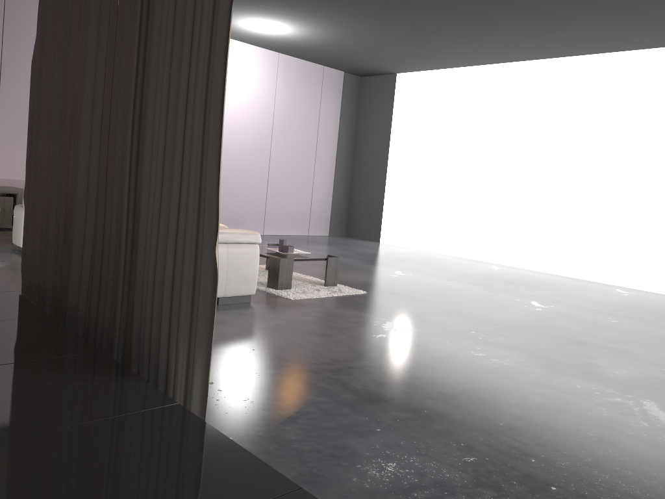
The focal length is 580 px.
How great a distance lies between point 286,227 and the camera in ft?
32.4

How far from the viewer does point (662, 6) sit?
5.71 meters

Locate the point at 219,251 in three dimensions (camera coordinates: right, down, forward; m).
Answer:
(-0.79, 0.21, 4.04)

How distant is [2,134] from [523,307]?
6.11 m

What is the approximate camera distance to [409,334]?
3804 millimetres

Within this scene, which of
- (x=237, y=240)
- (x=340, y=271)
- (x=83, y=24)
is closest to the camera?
(x=83, y=24)

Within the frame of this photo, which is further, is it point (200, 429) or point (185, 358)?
point (185, 358)

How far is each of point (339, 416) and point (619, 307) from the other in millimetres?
4416

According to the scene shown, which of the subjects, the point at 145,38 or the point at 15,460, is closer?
the point at 15,460

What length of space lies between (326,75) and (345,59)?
80 cm

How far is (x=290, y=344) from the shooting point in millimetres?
3310

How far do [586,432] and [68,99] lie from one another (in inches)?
107

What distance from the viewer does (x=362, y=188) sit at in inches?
421

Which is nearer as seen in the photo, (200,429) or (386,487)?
(200,429)

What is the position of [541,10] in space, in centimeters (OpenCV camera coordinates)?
(223, -225, 616)

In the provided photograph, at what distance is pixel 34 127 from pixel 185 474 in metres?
2.39

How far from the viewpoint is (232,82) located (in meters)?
8.85

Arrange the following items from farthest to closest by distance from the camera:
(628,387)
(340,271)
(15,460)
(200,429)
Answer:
1. (340,271)
2. (628,387)
3. (200,429)
4. (15,460)

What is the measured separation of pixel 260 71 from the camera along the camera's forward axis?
9.18 m

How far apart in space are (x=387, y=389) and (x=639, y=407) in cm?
125

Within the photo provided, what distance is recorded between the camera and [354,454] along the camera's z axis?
6.61ft

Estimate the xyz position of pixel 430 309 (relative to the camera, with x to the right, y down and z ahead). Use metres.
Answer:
(0.80, 0.72, 4.69)

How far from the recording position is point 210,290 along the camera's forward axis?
1.75 metres
